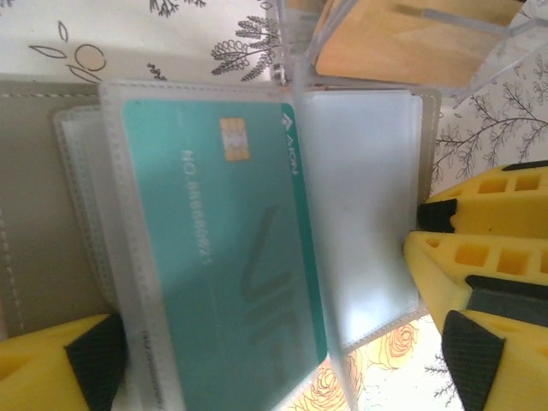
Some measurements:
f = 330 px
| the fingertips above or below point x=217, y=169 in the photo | below |
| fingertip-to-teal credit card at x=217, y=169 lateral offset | left: 17 mm |
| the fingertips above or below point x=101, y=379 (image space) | above |
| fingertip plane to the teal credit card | 15 mm |
